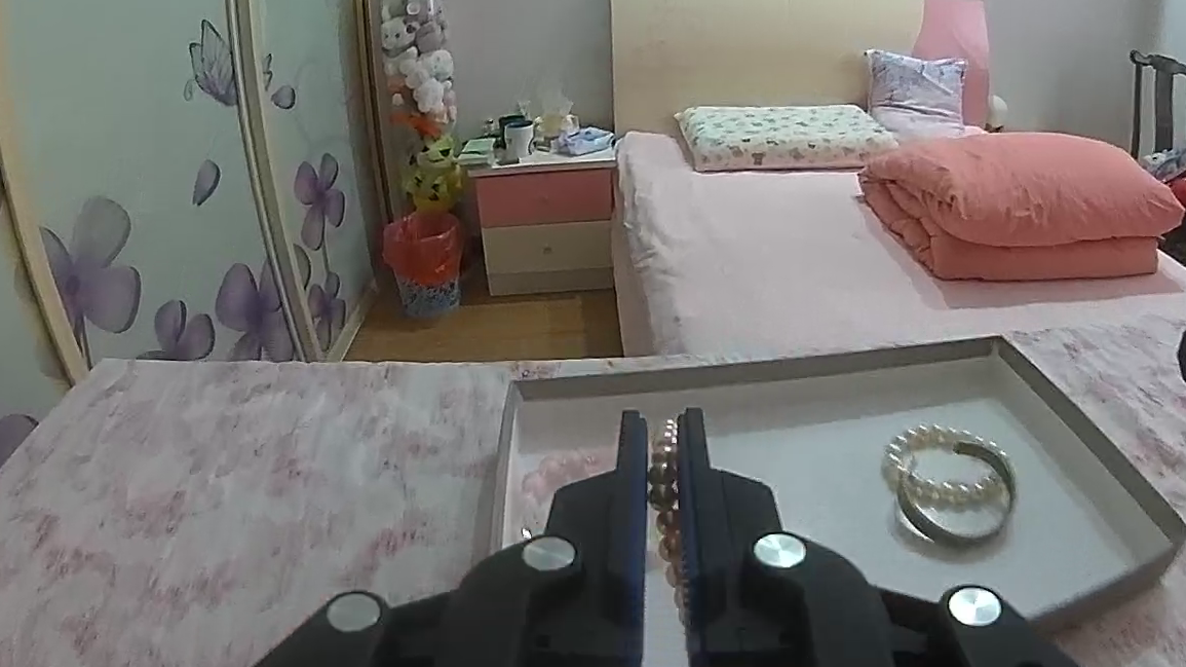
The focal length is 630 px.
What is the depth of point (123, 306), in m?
0.788
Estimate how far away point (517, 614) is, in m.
0.066
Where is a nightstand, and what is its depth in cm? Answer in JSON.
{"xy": [546, 211], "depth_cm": 196.2}
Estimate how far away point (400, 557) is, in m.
0.267
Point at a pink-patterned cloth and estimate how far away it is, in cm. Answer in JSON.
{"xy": [181, 512], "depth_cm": 26.9}
